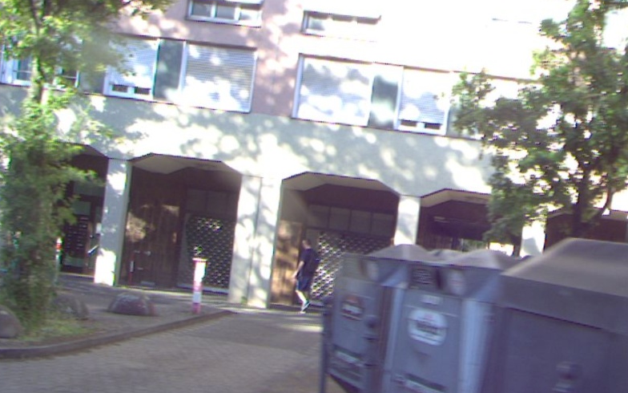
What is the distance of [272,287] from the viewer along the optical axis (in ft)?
67.1

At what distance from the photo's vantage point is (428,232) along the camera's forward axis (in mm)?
22204

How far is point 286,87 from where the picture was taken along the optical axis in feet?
67.9

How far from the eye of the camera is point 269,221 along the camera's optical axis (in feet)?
67.0

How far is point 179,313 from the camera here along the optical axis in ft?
51.8

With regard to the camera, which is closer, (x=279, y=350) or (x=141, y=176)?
(x=279, y=350)

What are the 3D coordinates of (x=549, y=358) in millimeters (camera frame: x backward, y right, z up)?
(-4792, 1487, -976)

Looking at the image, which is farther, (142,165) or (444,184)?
(142,165)

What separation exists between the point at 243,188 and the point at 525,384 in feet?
52.8

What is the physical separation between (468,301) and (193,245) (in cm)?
2138

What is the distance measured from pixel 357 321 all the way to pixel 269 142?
13372mm

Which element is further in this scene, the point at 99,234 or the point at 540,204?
the point at 99,234

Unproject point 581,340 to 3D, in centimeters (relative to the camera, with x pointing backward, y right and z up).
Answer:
(-458, 162, -83)

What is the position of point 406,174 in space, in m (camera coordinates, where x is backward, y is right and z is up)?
(-19.71, 2.32, 0.54)

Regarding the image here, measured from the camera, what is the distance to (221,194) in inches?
934

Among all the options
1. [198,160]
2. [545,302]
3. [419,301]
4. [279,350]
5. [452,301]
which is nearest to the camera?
[545,302]

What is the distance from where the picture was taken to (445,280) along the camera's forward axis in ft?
20.1

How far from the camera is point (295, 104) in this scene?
20.7m

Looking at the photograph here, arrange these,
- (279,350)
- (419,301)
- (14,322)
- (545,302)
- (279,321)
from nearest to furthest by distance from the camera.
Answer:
(545,302), (419,301), (14,322), (279,350), (279,321)

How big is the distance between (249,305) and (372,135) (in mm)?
5147

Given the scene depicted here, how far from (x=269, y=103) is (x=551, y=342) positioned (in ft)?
54.0

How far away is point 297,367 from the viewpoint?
34.6ft

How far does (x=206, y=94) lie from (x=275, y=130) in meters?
2.12
